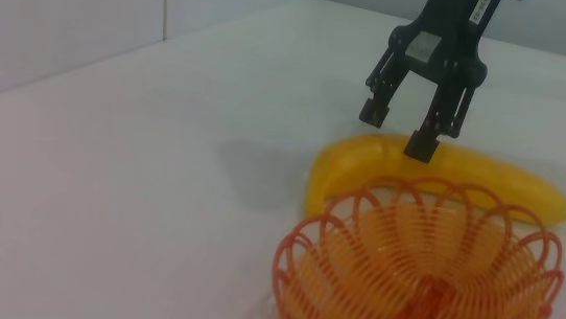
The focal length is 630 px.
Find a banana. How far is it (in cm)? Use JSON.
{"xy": [491, 184], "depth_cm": 46.7}
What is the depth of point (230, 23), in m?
0.837
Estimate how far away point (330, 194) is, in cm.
44.2
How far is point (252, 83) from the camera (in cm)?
64.4
